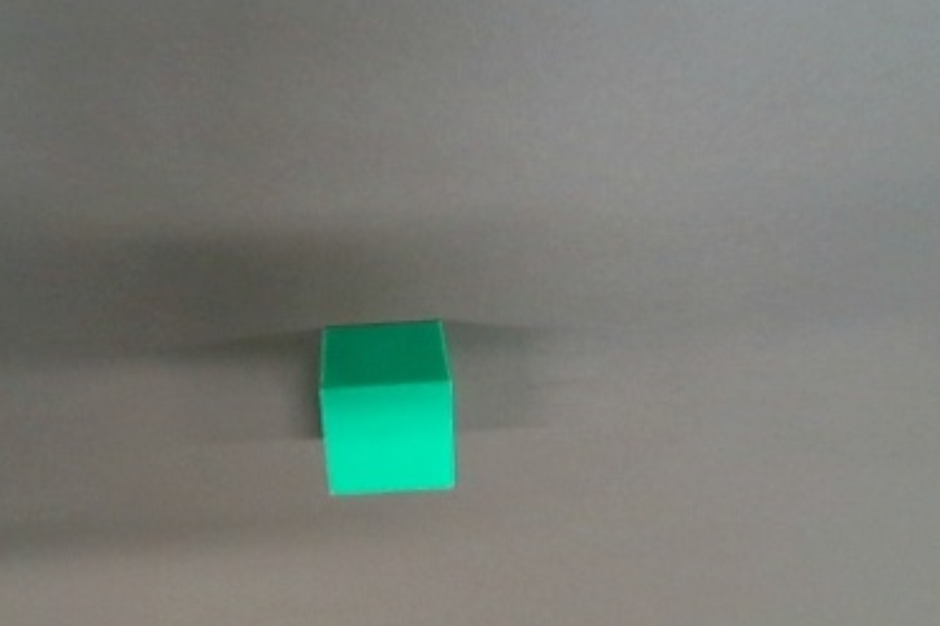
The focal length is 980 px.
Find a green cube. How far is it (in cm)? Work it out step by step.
Pixel: (387, 369)
Opposite edges: (382, 323), (392, 490)
Apparent size = √((392 − 382)² + (490 − 323)²) = 167 px
True size ≈ 4.6 cm
Depth = focal length × true size ÷ apparent size = 980 × 4.6 ÷ 167 = 27.0 cm
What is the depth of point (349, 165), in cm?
25.3
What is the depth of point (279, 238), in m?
0.263
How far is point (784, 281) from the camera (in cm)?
27.1
